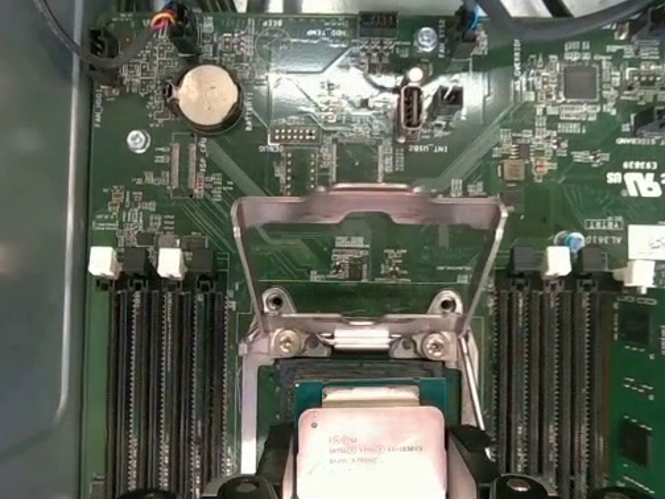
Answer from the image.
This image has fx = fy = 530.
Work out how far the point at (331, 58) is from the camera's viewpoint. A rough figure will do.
~17 cm.
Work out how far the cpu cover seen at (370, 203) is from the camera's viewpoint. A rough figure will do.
~17 cm.
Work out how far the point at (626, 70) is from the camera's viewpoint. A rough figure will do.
~17 cm.
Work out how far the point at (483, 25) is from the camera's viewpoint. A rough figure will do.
~17 cm.
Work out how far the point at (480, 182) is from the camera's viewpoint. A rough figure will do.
~17 cm.
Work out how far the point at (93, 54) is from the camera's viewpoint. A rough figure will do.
~16 cm.
